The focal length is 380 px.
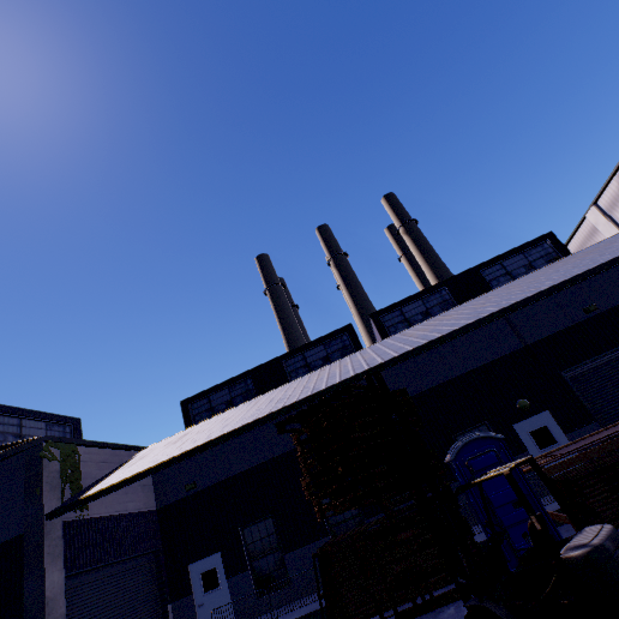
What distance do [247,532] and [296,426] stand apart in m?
4.60

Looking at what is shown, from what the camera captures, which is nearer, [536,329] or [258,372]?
[536,329]

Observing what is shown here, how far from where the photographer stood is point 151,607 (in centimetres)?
1504

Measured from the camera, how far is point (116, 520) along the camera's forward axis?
14.9m

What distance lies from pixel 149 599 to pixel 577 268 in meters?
19.4

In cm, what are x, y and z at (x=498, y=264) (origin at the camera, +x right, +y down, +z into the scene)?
(1036, -250, 2126)

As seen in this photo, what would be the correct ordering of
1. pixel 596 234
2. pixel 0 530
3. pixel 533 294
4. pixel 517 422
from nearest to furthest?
pixel 533 294 < pixel 0 530 < pixel 517 422 < pixel 596 234

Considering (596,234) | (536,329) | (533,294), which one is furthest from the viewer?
(596,234)

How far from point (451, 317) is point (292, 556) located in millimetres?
11155

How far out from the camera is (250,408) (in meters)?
15.1

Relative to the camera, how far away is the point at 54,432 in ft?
58.2

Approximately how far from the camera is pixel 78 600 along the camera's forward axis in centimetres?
1229

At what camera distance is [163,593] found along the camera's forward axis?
51.5 feet

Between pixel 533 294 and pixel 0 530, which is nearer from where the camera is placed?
pixel 533 294

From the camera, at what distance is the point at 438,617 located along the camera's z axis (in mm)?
8658

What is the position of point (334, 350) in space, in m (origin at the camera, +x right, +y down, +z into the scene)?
(1.34, 2.28, 21.56)

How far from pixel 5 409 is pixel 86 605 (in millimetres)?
8182

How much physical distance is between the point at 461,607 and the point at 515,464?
506 cm

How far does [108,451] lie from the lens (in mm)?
15954

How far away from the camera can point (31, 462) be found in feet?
41.6

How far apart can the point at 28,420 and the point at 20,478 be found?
15.7 ft

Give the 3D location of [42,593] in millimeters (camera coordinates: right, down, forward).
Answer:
(-7523, 7963, 11020)

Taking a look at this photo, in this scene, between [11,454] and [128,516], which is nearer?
[11,454]
